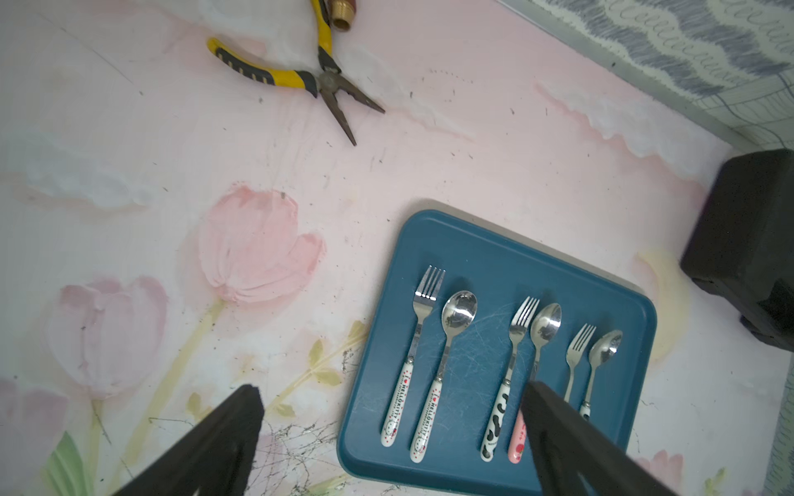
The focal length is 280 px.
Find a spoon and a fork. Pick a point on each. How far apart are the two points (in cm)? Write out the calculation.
Spoon: at (459, 311), depth ~ 29.4 cm
Fork: at (426, 293), depth ~ 29.9 cm
Offset across the image ~ 3.8 cm
Depth offset = 29.9 - 29.4 = 0.5 cm
Total distance = sqrt(offset across the image**2 + depth offset**2) = sqrt(3.8**2 + 0.5**2) = 3.8 cm
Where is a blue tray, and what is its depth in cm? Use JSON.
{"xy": [494, 267], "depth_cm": 32.4}
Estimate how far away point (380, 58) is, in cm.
29.3
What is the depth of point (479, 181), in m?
0.32
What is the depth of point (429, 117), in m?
0.31
